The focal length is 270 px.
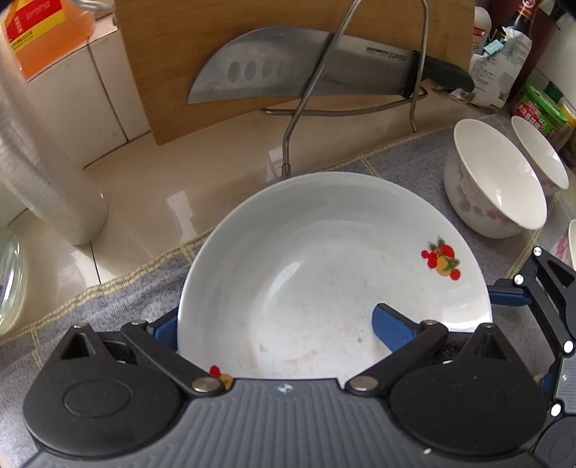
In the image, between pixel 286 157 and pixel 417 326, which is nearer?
pixel 417 326

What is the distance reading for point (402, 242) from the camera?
16.7cm

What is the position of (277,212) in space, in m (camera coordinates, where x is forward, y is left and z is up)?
(0.154, 0.004, 0.016)

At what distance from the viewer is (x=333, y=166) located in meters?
0.205

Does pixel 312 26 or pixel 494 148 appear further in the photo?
pixel 494 148

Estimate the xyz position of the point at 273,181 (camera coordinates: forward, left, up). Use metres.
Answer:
(0.195, 0.008, 0.044)

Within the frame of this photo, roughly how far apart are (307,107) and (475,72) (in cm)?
26.0

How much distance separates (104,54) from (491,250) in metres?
0.354

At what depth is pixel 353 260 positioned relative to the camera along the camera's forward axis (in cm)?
16.6

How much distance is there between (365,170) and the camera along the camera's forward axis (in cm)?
20.7

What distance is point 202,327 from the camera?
12.4 cm

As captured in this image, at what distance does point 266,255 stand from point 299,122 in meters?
0.135

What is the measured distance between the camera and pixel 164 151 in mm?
205

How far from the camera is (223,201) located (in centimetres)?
18.6

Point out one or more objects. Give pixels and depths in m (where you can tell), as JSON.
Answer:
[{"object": "wooden cutting board", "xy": [240, 15], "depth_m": 0.104}, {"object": "orange bottle", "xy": [47, 32]}, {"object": "cleaver", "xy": [298, 68], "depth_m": 0.139}]

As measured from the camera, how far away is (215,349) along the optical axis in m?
0.125

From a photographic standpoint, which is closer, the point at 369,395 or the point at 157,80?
the point at 369,395

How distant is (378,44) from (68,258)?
0.278m
